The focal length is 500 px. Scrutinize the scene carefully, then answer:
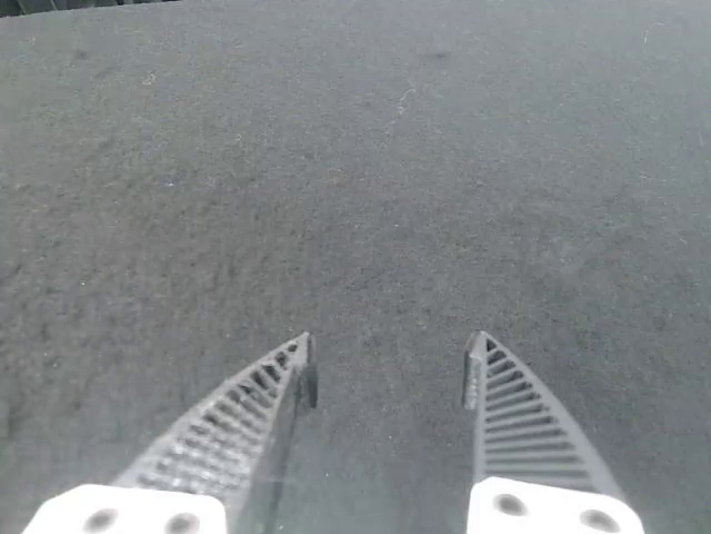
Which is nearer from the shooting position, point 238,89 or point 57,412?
point 57,412

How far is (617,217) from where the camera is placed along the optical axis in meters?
0.242

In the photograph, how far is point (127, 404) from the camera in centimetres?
19.7

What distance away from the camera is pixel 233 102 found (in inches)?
11.48

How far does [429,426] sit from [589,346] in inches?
3.00

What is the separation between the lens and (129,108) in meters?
0.291

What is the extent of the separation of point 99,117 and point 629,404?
0.302 meters

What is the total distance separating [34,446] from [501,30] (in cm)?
33.5

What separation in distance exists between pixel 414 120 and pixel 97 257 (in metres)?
0.179

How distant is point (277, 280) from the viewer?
227 millimetres

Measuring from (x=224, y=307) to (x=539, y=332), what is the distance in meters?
0.136

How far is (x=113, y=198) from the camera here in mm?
255

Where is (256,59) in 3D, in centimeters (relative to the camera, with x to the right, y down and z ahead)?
(-5.7, -12.7, 31.3)

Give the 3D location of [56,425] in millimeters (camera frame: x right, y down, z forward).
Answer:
(-112, 62, 193)

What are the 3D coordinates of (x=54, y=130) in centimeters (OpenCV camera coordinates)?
(-16.5, -7.5, 28.4)

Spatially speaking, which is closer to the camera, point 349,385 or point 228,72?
point 349,385

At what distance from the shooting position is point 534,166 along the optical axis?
10.27 inches

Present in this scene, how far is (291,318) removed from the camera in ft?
0.709

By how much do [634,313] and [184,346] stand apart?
192 millimetres

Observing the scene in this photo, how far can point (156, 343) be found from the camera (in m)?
0.211
